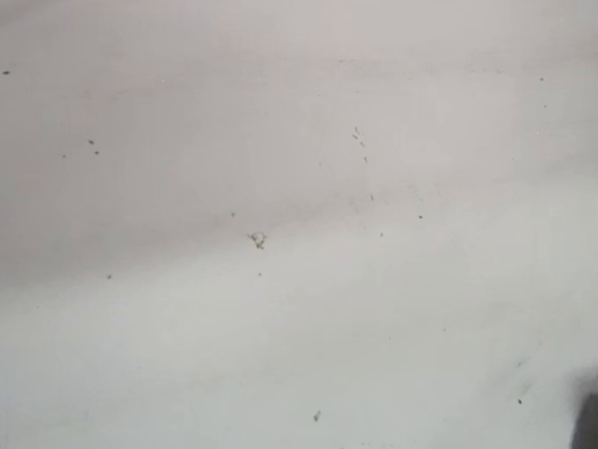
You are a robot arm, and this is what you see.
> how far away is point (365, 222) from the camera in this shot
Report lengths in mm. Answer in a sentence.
In this image, the depth of point (365, 222) is roughly 203mm.
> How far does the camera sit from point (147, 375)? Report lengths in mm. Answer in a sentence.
The depth of point (147, 375) is 175mm.
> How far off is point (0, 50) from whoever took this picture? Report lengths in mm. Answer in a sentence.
The z-distance from the camera to point (0, 50) is 163mm.
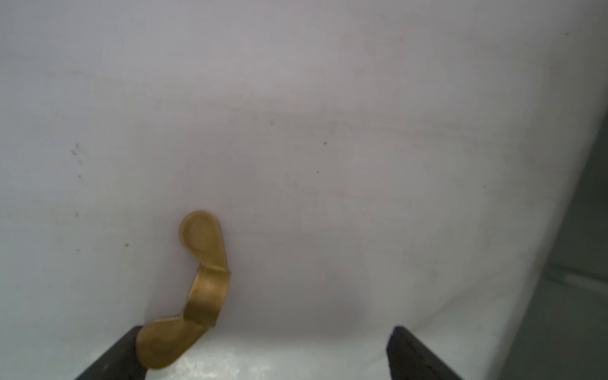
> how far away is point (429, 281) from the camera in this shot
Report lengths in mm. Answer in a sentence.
In this image, the depth of point (429, 281) is roughly 116mm.
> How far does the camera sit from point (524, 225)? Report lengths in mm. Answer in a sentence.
The depth of point (524, 225) is 125mm.
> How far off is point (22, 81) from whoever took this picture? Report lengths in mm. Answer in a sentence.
The z-distance from the camera to point (22, 81) is 75mm.
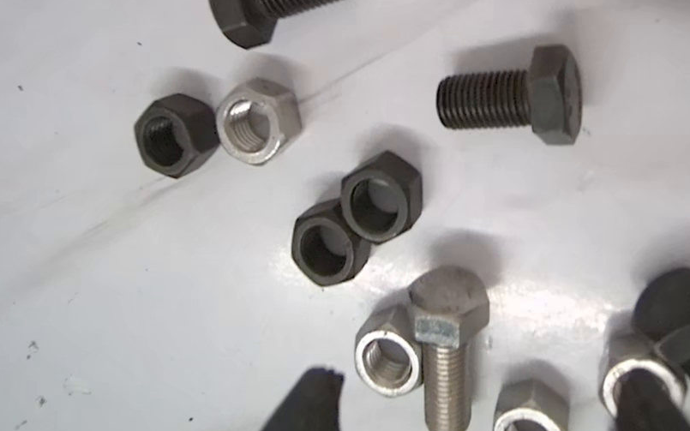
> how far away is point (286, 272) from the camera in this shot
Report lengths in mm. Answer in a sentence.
In this image, the depth of point (286, 272) is roughly 227mm.
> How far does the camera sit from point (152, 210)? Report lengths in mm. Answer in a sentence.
The depth of point (152, 210) is 243mm.
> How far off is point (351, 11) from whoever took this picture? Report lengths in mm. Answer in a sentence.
The z-distance from the camera to point (351, 11) is 181mm.
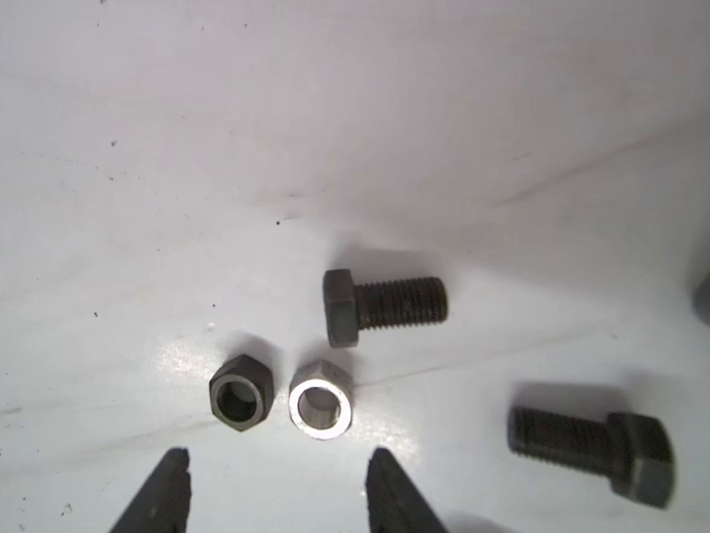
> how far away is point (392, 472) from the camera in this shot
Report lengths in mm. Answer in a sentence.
In this image, the depth of point (392, 472) is roughly 87mm.
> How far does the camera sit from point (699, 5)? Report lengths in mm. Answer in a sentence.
The depth of point (699, 5) is 132mm.
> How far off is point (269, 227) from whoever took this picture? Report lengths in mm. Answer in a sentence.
The z-distance from the camera to point (269, 227) is 152mm.
